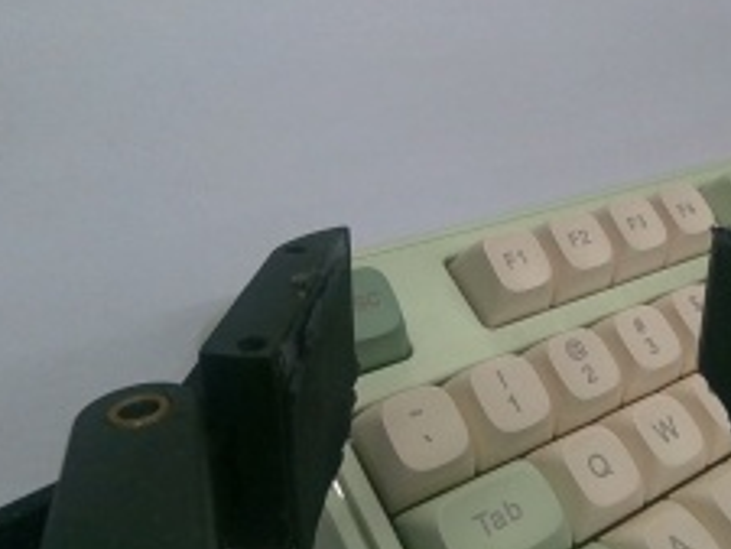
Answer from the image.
Based on this photo, what's the distance between point <661, 414> and point <401, 268>? (Unit: centimeters)
approx. 6.2cm
Has point <232, 508> got more than 12cm of space between it and the camera?
no
Determine whether point <638, 1> or point <368, 92> is closer to the camera.
point <368, 92>
what is distance of point <440, 420> to the camera
(Unit: centimeters)
approx. 12.3cm
Which one is more in the foreground, point <615, 310> or point <661, 414>?
point <661, 414>
